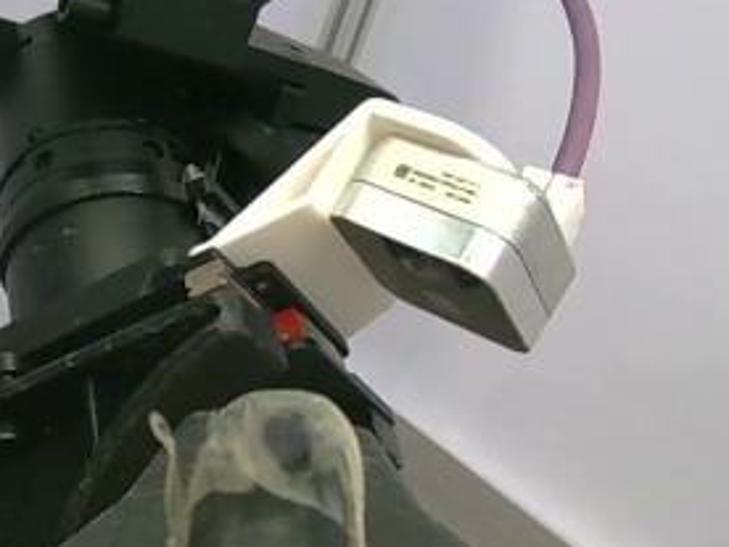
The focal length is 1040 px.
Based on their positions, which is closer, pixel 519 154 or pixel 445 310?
pixel 445 310

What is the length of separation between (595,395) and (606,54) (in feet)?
0.835

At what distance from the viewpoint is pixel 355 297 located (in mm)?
243

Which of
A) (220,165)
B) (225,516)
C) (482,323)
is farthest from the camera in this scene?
(220,165)

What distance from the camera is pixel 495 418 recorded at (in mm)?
857

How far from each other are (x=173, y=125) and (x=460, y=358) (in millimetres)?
619

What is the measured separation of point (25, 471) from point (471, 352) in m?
0.683

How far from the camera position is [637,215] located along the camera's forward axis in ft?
2.540

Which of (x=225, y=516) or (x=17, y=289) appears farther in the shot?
(x=17, y=289)

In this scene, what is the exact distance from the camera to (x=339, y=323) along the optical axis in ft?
0.817

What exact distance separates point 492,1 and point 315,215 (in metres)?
0.663

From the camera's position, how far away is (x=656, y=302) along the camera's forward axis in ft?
2.523

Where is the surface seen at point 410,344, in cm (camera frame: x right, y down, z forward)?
(3.9, 6.3, 90.7)

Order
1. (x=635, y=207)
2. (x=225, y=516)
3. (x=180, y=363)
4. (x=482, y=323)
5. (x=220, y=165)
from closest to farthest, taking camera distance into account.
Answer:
(x=225, y=516), (x=180, y=363), (x=482, y=323), (x=220, y=165), (x=635, y=207)

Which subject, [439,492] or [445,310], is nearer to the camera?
[445,310]

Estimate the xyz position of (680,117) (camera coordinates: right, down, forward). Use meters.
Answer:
(0.221, -0.109, 0.752)

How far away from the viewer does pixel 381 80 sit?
90.6 cm

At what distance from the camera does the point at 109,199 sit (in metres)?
0.251

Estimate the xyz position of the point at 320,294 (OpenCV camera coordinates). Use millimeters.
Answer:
(-10, 5, 237)

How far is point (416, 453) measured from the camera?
82.9 centimetres

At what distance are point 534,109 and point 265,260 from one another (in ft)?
2.065

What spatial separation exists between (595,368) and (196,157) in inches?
22.56

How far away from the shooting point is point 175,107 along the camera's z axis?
281mm
